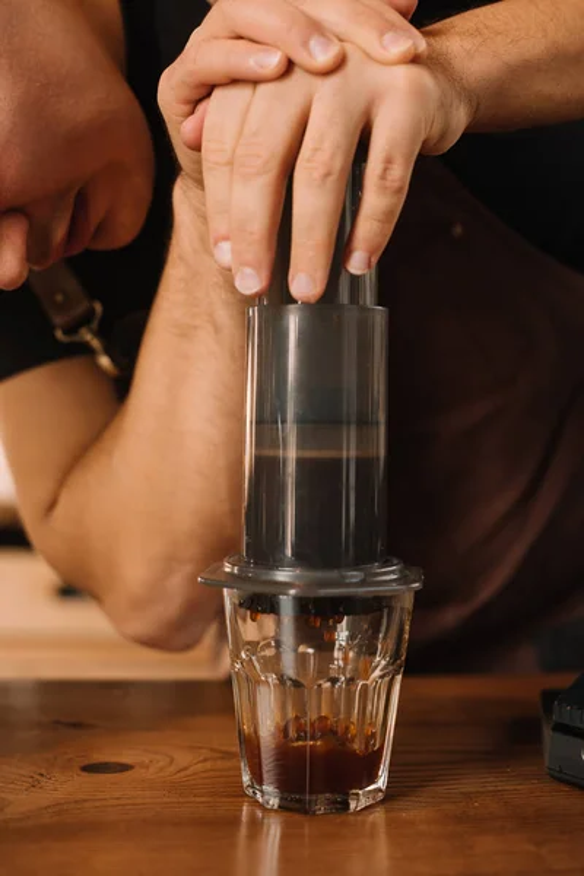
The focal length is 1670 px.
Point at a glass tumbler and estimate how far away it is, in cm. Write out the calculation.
Location: (316, 695)
Edge pixels: (310, 812), (321, 599)
Size in the image = sqrt((321 - 310)^2 + (812 - 599)^2) = 213 px
Physical size ≈ 10.0 cm
Depth = focal length * physical size / size in the image = 1670 * 10.0 / 213 = 78.4 cm
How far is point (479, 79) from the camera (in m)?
0.866
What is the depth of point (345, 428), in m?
0.767
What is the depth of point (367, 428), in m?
0.776
